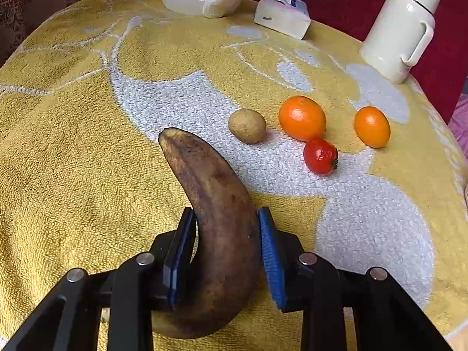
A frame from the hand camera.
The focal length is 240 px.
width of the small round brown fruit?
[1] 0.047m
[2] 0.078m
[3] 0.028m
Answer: [3] 0.028m
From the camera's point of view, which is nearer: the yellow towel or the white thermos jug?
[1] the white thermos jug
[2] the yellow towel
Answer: [2] the yellow towel
